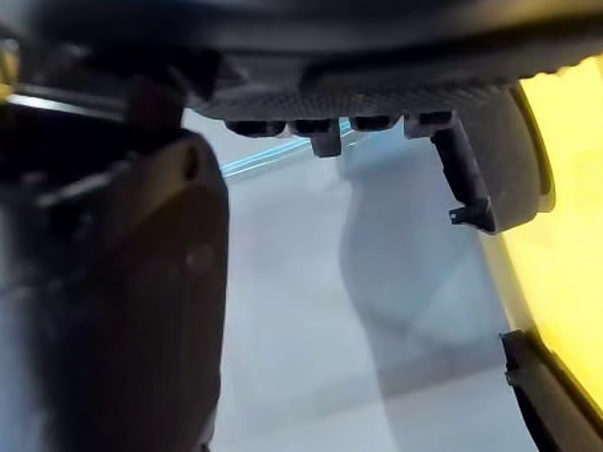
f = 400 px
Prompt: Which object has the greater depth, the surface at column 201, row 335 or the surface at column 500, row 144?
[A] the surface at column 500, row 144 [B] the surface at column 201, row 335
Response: [A]

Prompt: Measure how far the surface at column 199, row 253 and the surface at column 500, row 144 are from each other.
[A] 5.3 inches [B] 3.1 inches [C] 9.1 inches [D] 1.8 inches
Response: [C]

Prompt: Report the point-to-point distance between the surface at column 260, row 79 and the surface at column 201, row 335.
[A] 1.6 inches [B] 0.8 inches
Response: [A]

